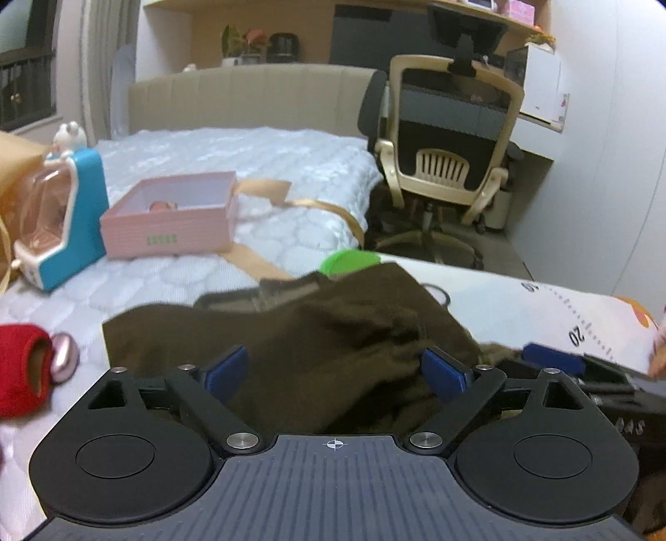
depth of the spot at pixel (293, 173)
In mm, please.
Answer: 740 mm
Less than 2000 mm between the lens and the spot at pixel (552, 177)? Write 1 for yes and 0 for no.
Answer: 1
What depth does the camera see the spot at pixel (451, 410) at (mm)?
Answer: 69 mm
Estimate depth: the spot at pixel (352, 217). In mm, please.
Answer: 587 mm
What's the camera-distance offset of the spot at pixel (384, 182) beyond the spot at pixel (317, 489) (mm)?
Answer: 1054 mm
